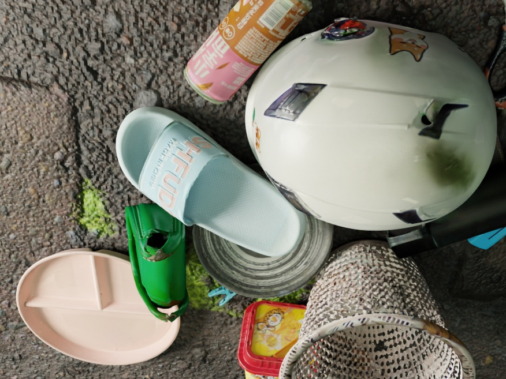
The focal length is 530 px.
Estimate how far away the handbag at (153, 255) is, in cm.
66.6
